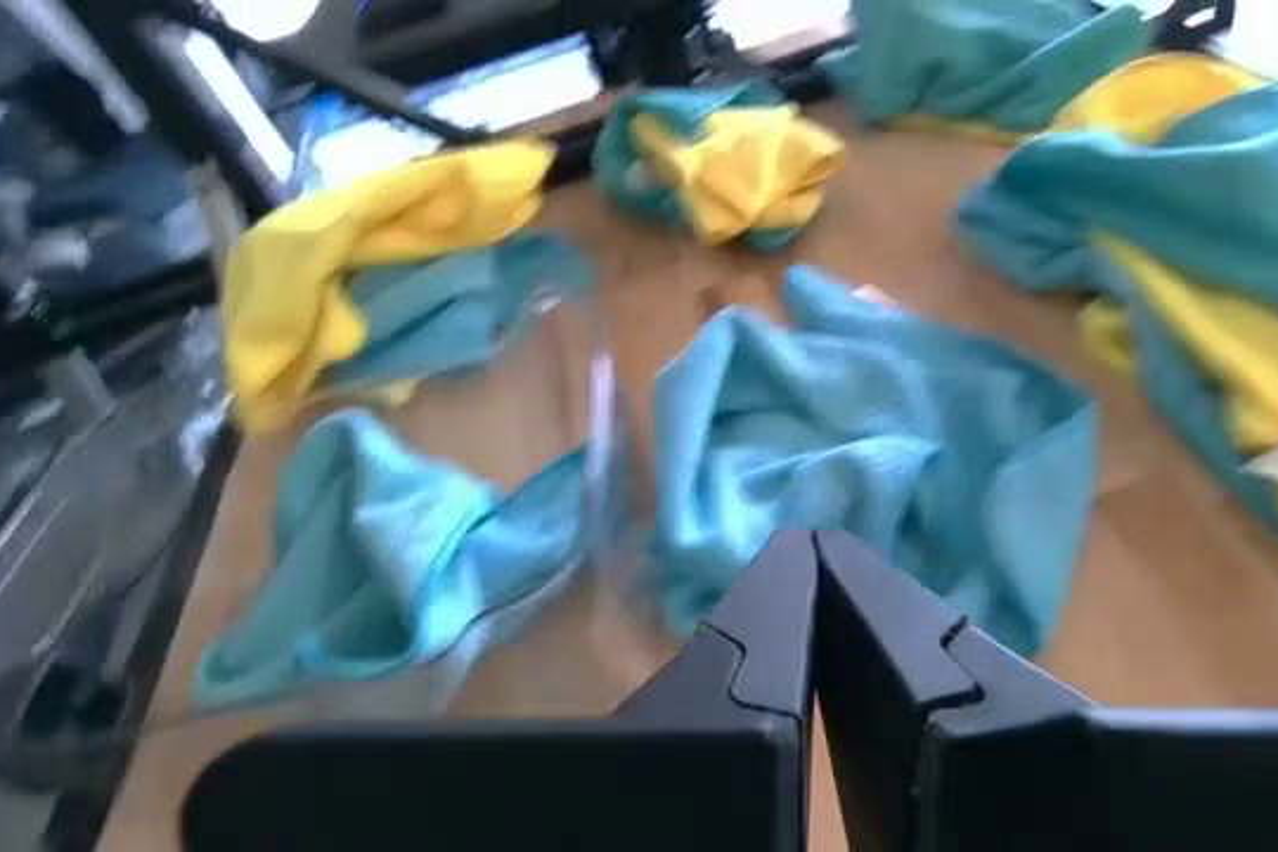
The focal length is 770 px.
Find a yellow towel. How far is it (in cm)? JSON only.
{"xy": [450, 202], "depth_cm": 48.1}
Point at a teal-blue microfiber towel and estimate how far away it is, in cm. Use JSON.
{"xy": [971, 481], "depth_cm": 33.1}
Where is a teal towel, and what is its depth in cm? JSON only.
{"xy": [964, 60], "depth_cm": 55.8}
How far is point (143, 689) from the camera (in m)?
0.37
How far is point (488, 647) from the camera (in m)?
0.34
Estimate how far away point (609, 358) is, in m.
0.48
